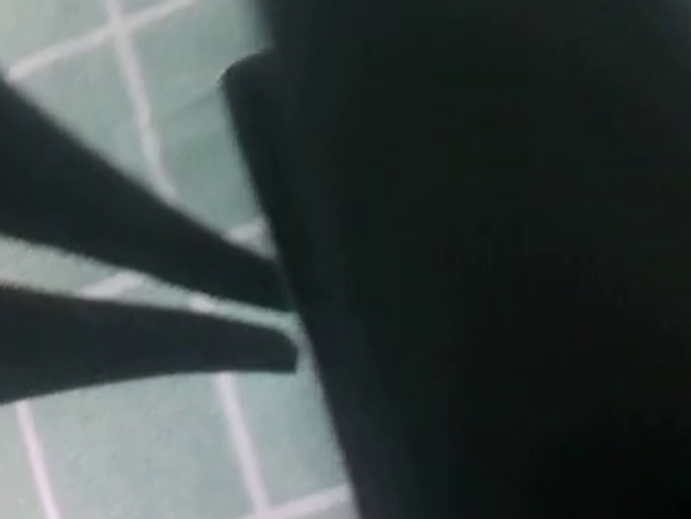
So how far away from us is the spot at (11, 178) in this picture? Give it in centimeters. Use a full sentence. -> Seen from the camera, the spot at (11, 178) lies at a depth of 15.1 cm.
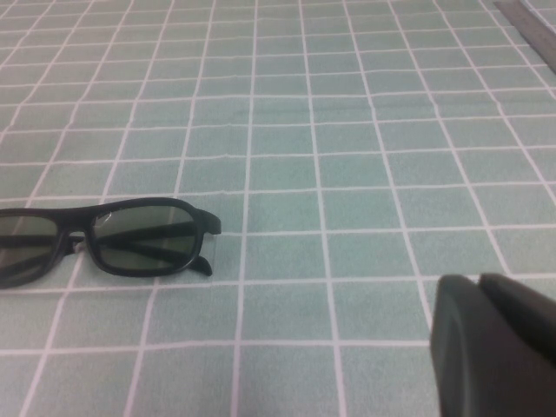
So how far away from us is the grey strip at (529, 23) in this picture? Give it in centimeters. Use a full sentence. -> Seen from the camera, the grey strip at (529, 23) lies at a depth of 52.4 cm.
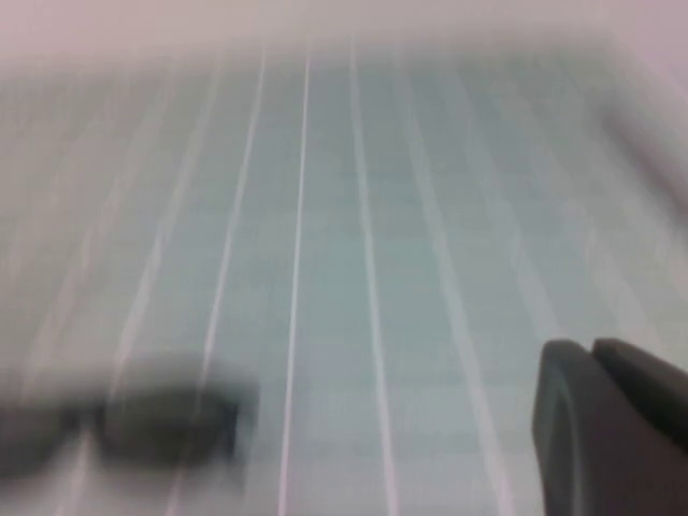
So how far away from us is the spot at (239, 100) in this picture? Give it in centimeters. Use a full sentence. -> Seen from the camera, the spot at (239, 100) lies at a depth of 59.9 cm.
